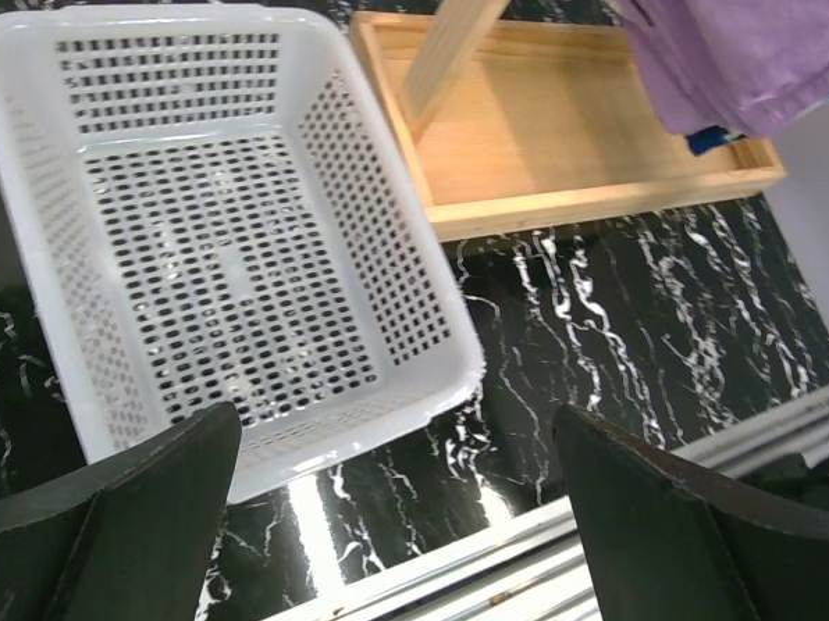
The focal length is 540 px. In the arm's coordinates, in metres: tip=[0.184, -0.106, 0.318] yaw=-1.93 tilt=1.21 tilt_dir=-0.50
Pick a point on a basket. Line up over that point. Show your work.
Basket: pixel (227, 242)
Going straight down, the gripper lands at: (277, 468)
Error right in the image ≈ -0.044 m
Error up in the image ≈ 0.197 m
Image right, in the arm's axes = (cos(yaw), sin(yaw)) = (cos(-1.93), sin(-1.93)) = (-0.352, -0.936)
Image up, in the arm's axes = (-sin(yaw), cos(yaw)) = (0.936, -0.352)
Move = error right * image right + error up * image up = -0.044 * (-0.352, -0.936) + 0.197 * (0.936, -0.352) = (0.200, -0.028) m
Goal = tip + move = (0.184, -0.106) + (0.200, -0.028) = (0.384, -0.134) m
Length of the move = sqrt(0.200^2 + (-0.028)^2) = 0.202 m
Lined up before moving (within 0.02 m)? 0.202 >= 0.02, so no
